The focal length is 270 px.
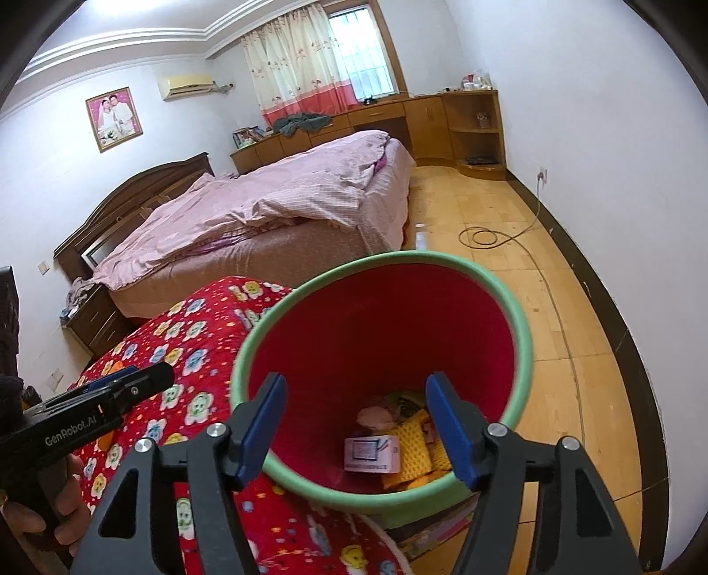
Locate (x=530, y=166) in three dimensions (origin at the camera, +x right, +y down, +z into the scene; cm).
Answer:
(108.9, -87.7, 126.0)

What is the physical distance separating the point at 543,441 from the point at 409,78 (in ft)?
11.40

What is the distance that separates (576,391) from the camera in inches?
23.01

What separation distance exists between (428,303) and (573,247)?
1133 millimetres

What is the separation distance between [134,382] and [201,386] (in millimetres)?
128

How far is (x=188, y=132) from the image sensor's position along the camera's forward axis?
223.1 centimetres

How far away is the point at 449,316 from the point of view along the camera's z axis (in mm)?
279

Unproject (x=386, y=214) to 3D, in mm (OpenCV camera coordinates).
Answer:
(115, -339, 950)

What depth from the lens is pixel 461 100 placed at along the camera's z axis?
1.75 m

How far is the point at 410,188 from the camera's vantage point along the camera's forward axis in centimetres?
212.3

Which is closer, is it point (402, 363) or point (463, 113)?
point (402, 363)

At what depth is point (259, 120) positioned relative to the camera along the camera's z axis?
2910mm

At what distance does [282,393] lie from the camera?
0.11 metres

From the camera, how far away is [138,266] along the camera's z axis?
1187mm

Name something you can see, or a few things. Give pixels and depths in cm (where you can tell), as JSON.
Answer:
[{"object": "cable", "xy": [482, 236]}, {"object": "pink box", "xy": [371, 453], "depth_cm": 30.5}, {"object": "nightstand", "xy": [92, 319]}]

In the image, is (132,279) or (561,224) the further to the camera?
(132,279)

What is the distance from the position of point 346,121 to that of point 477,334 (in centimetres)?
307.5

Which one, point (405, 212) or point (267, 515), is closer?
point (267, 515)
